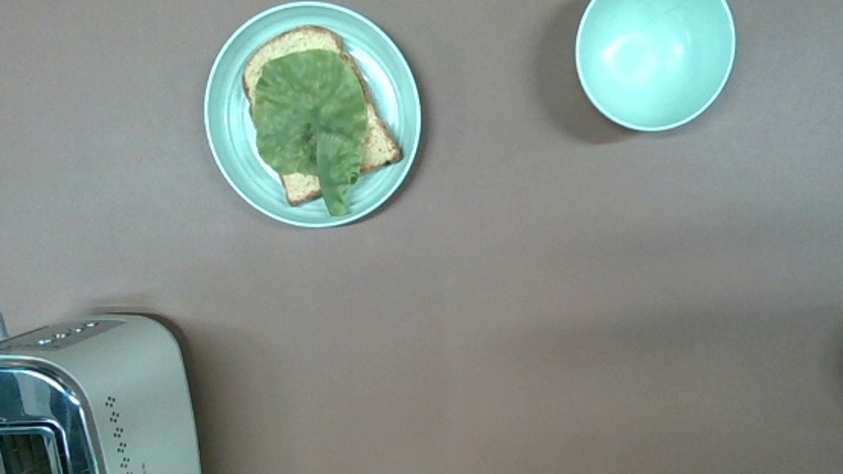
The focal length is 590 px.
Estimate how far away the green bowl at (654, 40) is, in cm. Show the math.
True size ≈ 13.4 cm
Edge pixels: (576, 46), (734, 46)
Size in pixels = 734 - 576 = 158 px
Depth = focal length × true size / size in pixels = 590 × 13.4 / 158 = 50.0 cm
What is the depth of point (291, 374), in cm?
61.7
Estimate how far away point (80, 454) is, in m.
0.447
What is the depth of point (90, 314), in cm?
60.4
